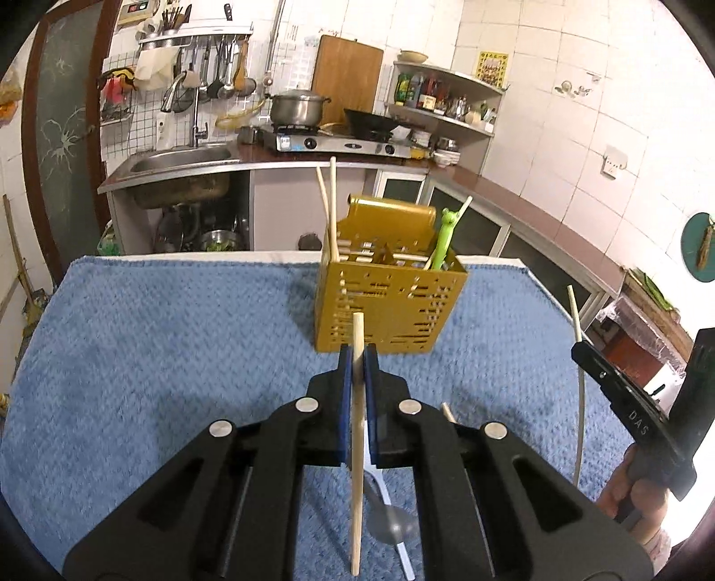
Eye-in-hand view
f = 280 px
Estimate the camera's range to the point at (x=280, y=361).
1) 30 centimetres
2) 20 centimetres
1
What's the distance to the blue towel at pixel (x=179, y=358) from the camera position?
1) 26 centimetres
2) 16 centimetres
1
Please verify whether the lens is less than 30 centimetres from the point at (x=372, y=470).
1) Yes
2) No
1
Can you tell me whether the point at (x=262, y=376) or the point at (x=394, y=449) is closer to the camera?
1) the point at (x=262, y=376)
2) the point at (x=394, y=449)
2
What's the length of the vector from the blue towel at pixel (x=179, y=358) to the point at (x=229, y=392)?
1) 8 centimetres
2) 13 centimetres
1
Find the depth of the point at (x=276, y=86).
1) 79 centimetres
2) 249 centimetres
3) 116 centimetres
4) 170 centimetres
3
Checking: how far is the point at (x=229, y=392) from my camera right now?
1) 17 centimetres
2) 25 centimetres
2
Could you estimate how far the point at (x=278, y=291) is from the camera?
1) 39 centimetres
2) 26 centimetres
1
